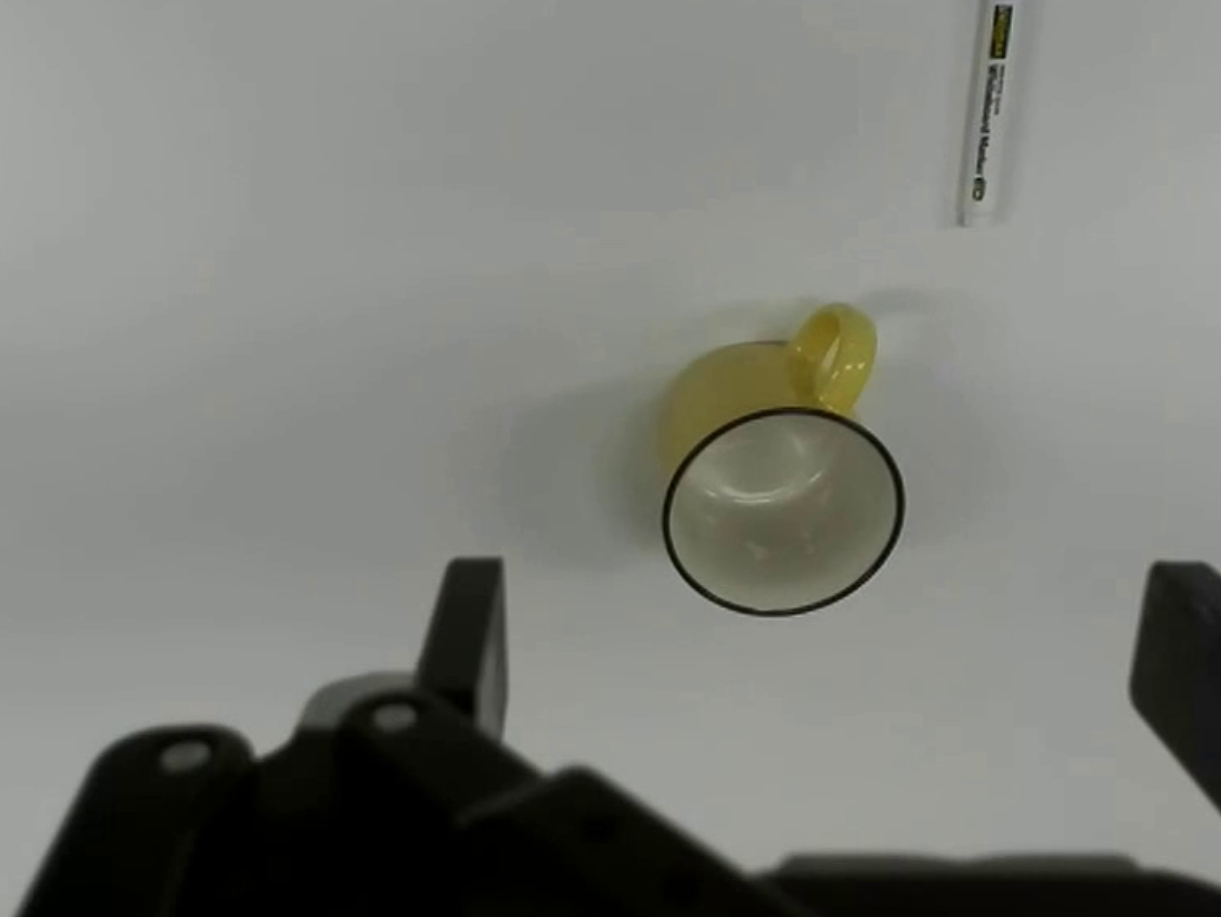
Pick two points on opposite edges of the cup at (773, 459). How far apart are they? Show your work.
Physical span ≈ 11.8 cm
Endpoints: (752, 342), (802, 612)
Span in pixels = √((802 - 752)² + (612 - 342)²) = 275 px
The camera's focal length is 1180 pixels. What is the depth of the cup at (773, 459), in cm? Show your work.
Distance from the camera = focal length × physical span / span in pixels = 1180 × 11.8 / 275 = 50.6 cm
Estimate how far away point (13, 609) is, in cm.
58.1
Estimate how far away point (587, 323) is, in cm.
52.3
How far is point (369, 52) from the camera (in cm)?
46.7
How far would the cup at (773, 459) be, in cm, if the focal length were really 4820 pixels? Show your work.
Distance from the camera = focal length × physical span / span in pixels = 4820 × 11.8 / 275 = 206.8 cm
